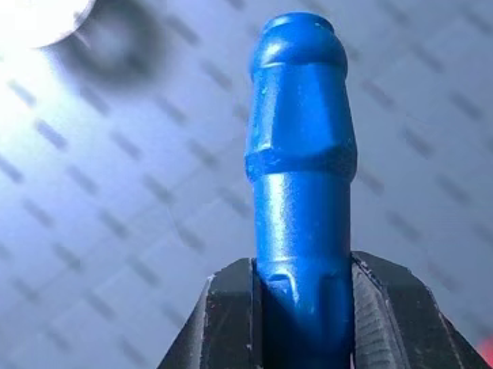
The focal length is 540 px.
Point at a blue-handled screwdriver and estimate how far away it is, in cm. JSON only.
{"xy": [298, 170], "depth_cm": 9.5}
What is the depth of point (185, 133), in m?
0.256
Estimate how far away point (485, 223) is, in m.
0.237
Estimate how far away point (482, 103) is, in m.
0.239
